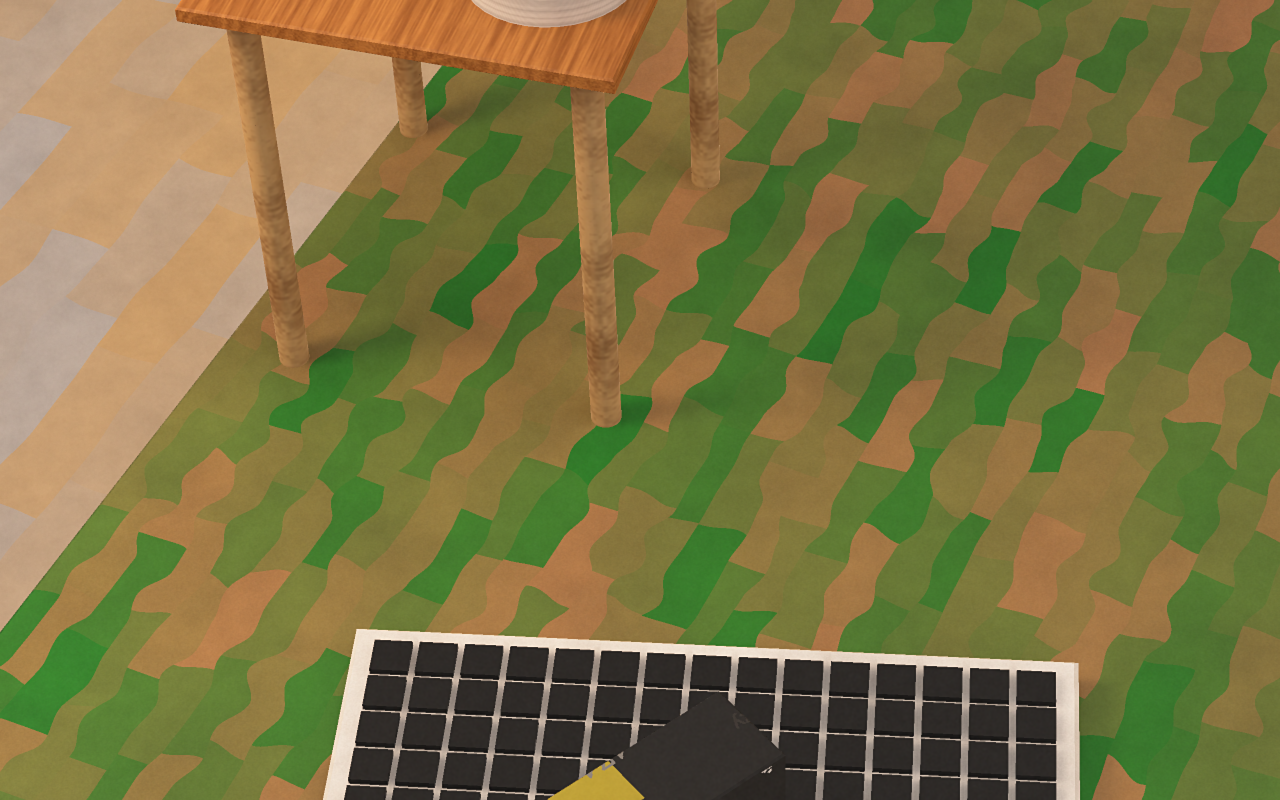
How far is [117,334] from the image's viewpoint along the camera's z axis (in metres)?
2.610

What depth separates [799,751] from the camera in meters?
1.265

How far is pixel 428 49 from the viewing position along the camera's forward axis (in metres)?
1.269

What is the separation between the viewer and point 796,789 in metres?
1.252

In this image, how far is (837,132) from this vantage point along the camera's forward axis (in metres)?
1.555

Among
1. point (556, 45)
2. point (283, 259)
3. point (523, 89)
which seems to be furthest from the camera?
point (523, 89)

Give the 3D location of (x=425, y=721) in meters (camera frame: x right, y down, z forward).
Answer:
(-0.087, 0.131, 1.282)

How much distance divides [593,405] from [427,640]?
0.502ft

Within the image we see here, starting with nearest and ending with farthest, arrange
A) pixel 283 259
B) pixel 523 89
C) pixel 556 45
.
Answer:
pixel 556 45 < pixel 283 259 < pixel 523 89

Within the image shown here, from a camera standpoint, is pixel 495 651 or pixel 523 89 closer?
pixel 495 651

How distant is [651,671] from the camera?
1297mm

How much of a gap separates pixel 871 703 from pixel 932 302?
0.830 ft

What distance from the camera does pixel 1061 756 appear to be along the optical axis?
1.263 m

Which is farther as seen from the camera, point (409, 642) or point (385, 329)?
point (385, 329)

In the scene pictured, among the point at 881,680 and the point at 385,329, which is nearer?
the point at 881,680

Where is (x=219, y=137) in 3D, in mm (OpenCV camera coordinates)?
(-371, -232, 2781)

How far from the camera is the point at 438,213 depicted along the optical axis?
1523mm

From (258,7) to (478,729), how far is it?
1.011 ft

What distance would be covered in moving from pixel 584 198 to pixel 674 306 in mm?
161

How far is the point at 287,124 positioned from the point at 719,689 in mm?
1580

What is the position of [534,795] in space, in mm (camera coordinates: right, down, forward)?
(-42, 158, 1258)

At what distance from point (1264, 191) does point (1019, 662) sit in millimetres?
333

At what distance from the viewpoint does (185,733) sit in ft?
4.277
